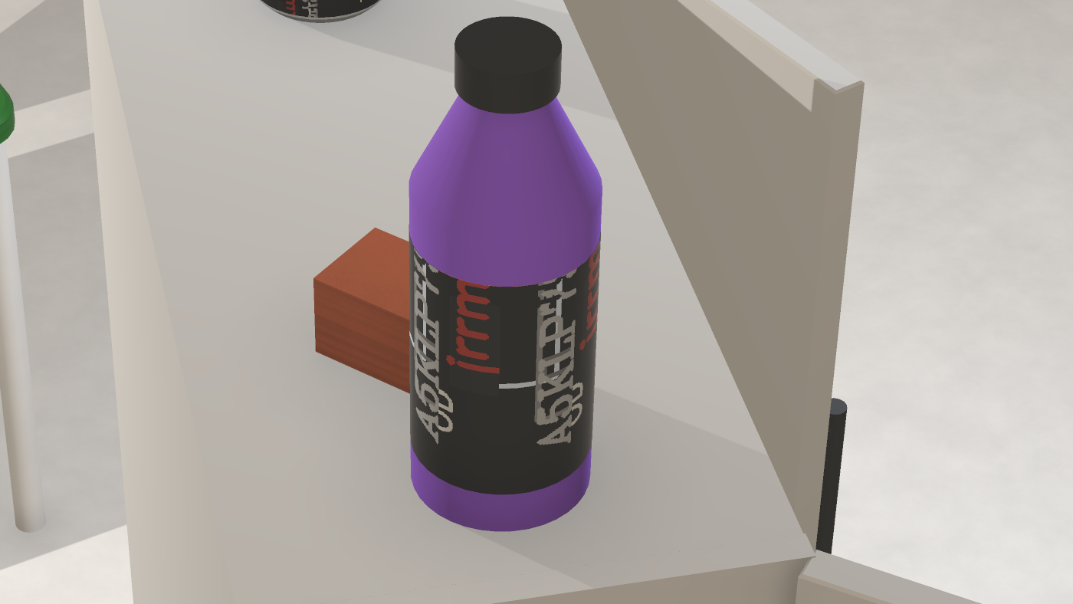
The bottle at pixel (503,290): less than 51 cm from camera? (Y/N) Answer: N.
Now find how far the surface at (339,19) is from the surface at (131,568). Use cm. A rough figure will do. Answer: 39 cm.
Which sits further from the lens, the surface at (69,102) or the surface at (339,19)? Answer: The surface at (69,102).
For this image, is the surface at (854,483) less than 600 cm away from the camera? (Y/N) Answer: Y.
